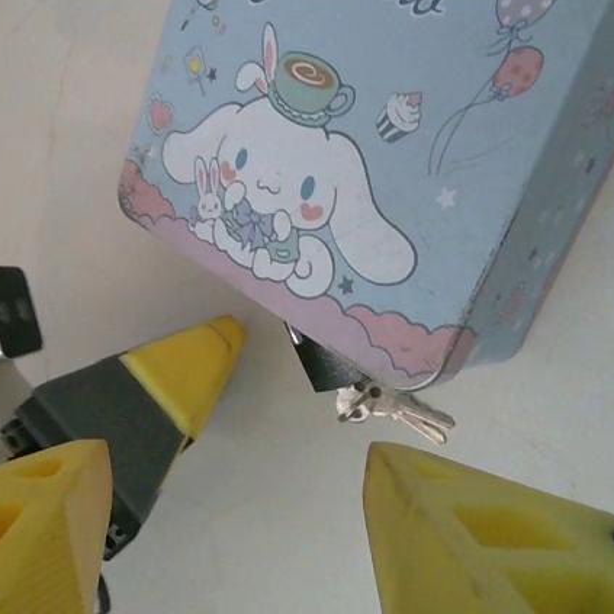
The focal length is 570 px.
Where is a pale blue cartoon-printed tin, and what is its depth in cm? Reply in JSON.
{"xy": [385, 119], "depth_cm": 17.6}
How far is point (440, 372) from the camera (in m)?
0.161
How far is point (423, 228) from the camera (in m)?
0.167
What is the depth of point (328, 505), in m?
0.272
